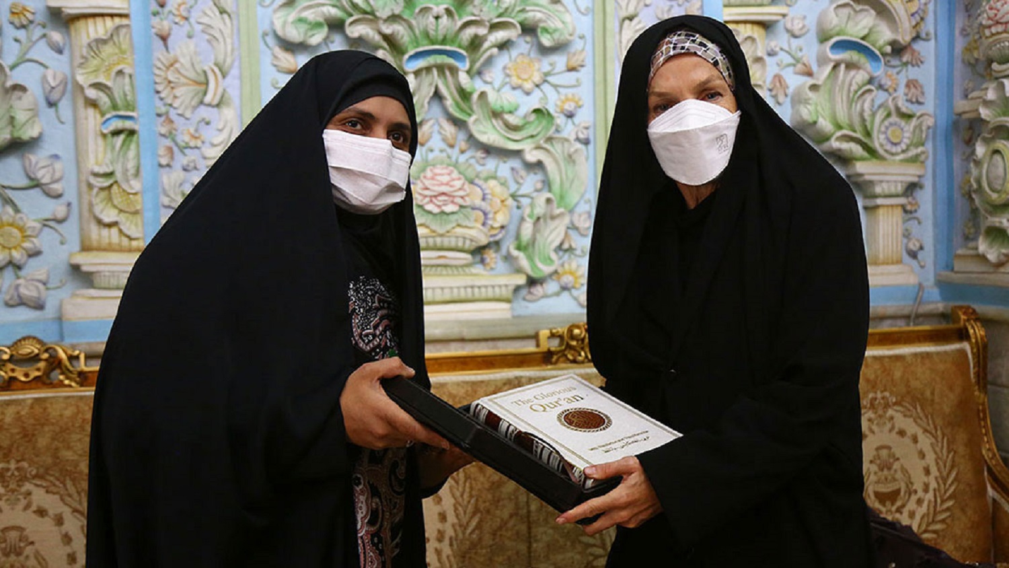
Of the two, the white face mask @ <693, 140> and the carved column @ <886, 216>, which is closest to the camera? white face mask
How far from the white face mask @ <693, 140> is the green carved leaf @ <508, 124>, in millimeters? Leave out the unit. 744
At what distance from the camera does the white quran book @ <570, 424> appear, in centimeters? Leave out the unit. 121.3
